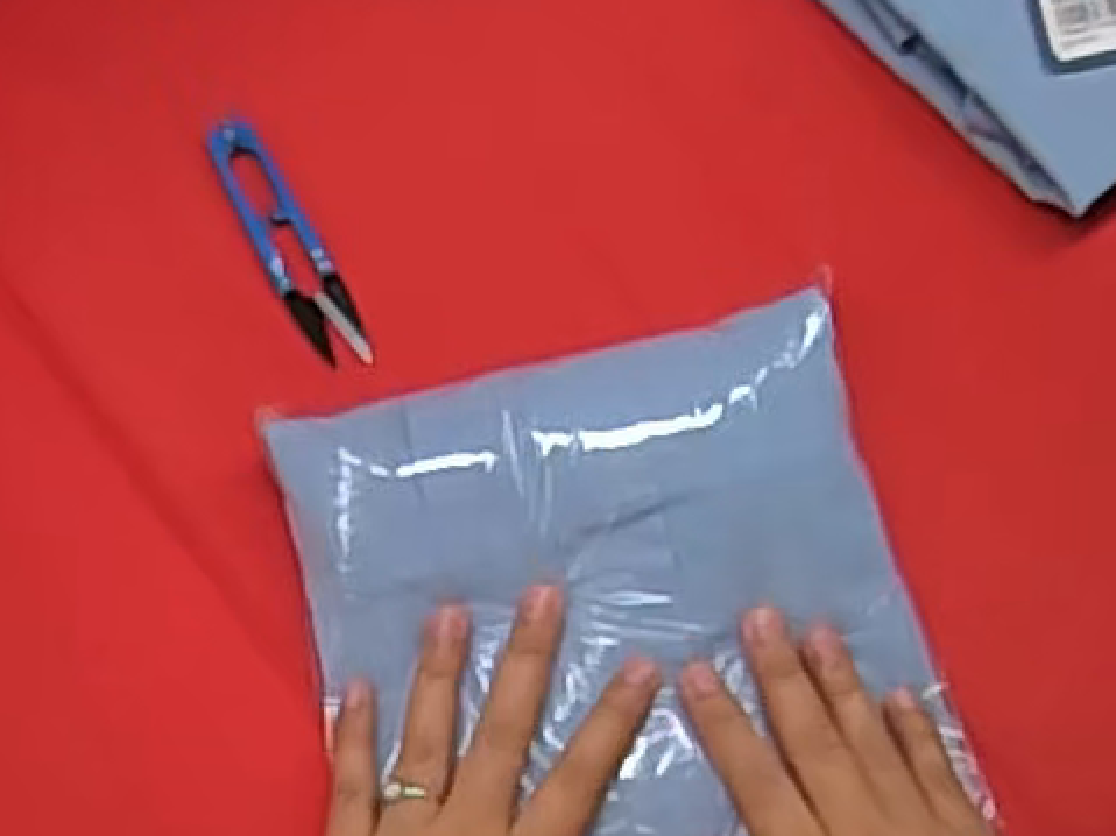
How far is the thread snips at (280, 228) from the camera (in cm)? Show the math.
Edge pixels: (218, 123), (363, 365)
Actual size ≈ 10.6 cm
Size in pixels = √((363 - 218)² + (365 - 123)²) = 282 px
Focal length ≈ 1650 px
Distance from the camera = focal length × actual size / size in pixels = 1650 × 10.6 / 282 = 62.0 cm
